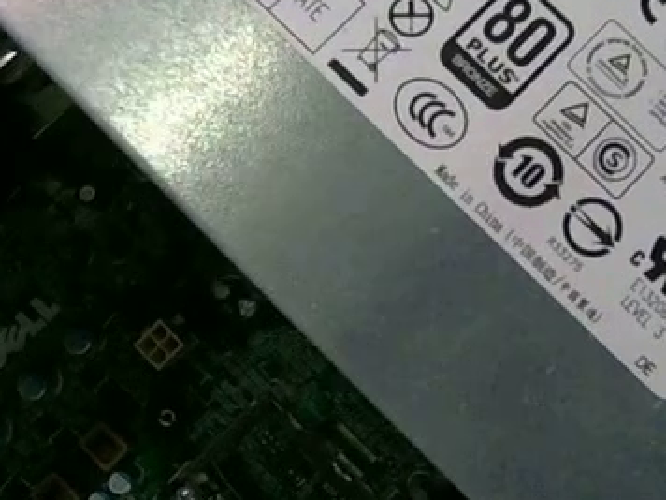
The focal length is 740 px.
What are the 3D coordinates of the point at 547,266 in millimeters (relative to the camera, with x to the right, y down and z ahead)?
(21, 2, 70)

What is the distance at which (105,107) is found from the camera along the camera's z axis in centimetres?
7.5

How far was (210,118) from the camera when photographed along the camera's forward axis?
7.4cm

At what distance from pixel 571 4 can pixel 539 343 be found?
34 mm

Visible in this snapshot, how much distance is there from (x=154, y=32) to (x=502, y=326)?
0.045 meters

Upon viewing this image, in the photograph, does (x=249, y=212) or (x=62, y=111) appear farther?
(x=62, y=111)

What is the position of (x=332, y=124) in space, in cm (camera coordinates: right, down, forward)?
(0.0, -1.2, 7.3)

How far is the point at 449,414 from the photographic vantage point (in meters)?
0.070

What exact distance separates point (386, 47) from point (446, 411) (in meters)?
0.036

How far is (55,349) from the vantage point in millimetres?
219

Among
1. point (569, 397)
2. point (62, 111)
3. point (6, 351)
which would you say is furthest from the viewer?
point (6, 351)

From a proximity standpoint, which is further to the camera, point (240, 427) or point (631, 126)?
point (240, 427)

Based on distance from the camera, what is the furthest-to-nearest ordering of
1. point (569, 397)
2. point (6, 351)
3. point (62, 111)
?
point (6, 351), point (62, 111), point (569, 397)

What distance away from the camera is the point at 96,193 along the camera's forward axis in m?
0.220

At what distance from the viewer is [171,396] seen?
0.216 m

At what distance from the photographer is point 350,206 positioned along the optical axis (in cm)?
7.2

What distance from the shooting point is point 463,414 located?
0.070 metres

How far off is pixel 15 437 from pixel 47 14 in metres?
0.171

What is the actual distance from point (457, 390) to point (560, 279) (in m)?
0.015

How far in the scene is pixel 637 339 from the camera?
0.069m

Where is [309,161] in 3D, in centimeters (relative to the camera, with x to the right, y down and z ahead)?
(-0.2, -0.9, 7.3)

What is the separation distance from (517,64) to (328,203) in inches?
0.92

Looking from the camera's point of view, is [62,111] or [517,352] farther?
[62,111]
